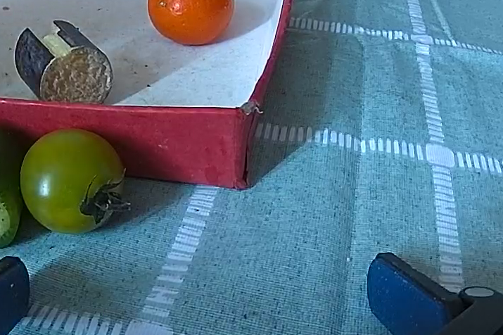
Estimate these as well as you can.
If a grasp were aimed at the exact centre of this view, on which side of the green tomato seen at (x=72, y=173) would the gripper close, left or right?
Right.
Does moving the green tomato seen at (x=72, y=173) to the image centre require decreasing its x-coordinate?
No.
